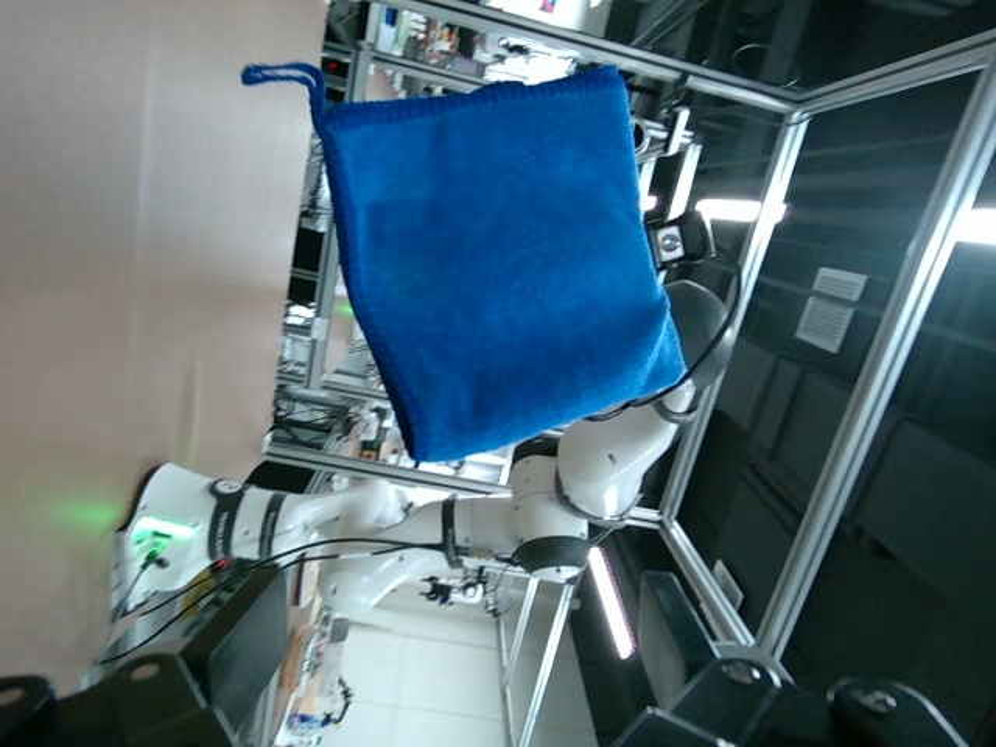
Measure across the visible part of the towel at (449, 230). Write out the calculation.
Real span ≈ 11.7 cm
Edge pixels: (343, 269), (634, 163)
Apparent span = √((634 - 343)² + (269 - 163)²) = 310 px
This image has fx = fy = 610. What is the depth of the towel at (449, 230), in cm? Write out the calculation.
Depth = focal length · real span / apparent span = 610 · 11.7 / 310 = 23.0 cm
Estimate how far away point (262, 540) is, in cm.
99.5
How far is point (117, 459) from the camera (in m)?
0.82
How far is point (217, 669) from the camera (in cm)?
11.5
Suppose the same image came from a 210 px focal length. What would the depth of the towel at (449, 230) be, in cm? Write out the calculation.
Depth = focal length · real span / apparent span = 210 · 11.7 / 310 = 7.9 cm
